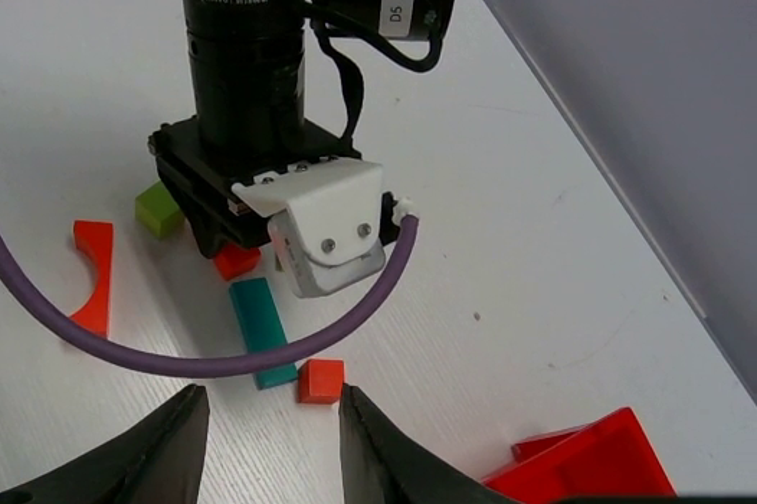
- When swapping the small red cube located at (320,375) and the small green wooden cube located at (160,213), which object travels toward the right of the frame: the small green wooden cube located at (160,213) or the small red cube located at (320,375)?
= the small green wooden cube
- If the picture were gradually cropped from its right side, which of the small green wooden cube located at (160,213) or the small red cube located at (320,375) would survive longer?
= the small green wooden cube
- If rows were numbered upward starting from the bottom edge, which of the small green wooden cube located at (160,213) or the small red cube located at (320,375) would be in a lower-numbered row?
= the small red cube
